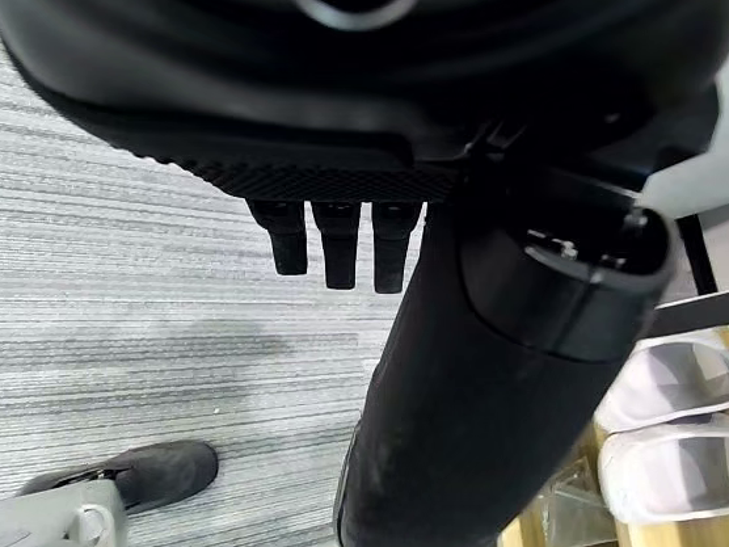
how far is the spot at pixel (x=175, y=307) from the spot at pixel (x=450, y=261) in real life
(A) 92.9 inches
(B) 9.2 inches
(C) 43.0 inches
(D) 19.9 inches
(D) 19.9 inches
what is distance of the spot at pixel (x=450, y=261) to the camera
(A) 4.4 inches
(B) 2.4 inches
(B) 2.4 inches
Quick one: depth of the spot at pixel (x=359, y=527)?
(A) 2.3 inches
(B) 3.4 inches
(B) 3.4 inches
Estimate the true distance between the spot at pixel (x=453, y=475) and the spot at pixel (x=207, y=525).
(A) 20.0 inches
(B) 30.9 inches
(A) 20.0 inches
